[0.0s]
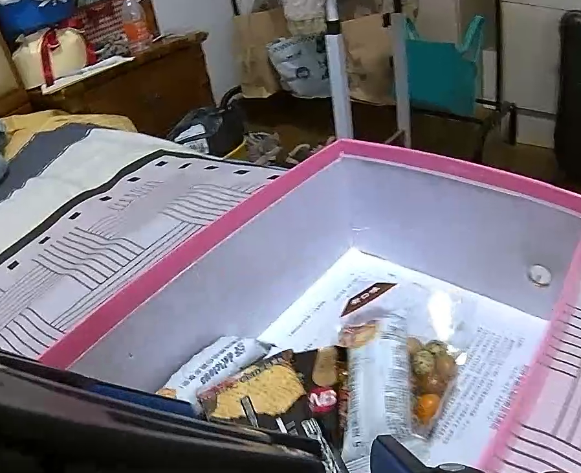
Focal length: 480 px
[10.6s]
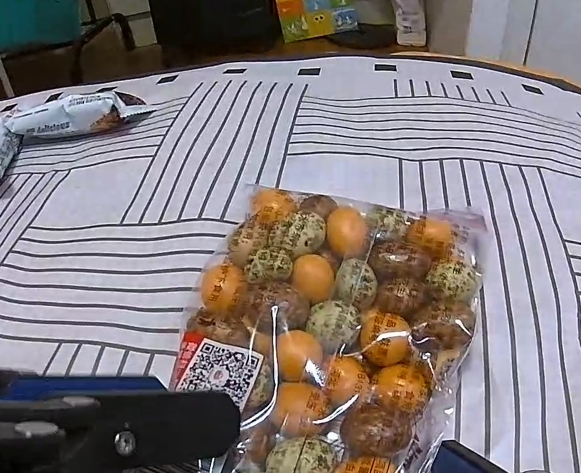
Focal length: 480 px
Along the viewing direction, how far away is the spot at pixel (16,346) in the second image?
0.181 m from the camera.

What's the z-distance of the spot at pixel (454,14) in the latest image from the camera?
I'd say 1.106 m.

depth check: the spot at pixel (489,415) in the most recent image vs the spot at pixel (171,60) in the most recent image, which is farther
Farther: the spot at pixel (171,60) in the most recent image

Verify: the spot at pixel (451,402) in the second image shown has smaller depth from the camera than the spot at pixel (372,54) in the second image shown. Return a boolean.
True

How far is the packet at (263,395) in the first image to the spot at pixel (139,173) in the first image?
~0.529 m

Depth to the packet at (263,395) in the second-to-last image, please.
Maybe 0.244 m.

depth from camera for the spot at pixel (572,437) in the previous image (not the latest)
Close to 0.245 m.

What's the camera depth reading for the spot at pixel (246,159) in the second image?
Around 0.262 m.

